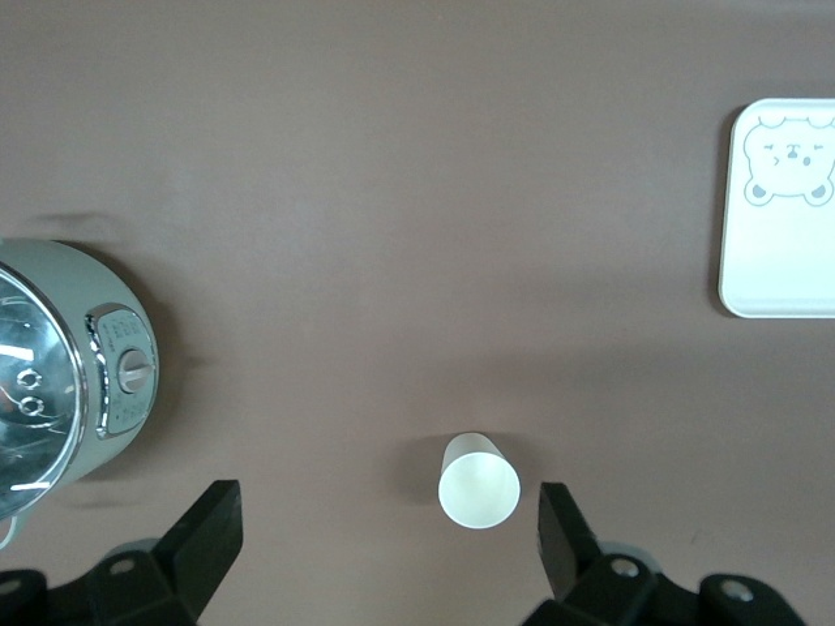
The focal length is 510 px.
**What distance along the pointing axis separates the jaws from the pot at (78, 372), in centimetres? A rough figure will do. Reply in plain English.**
The approach-axis offset between the TCP and the pot at (78, 372) is 25 cm.

**What's the sideways correction so the jaws line up with the pot at (78, 372), in centimetres? A rough figure will do. Reply in plain English.**
Measured sideways from the fingers, the position of the pot at (78, 372) is 27 cm left.

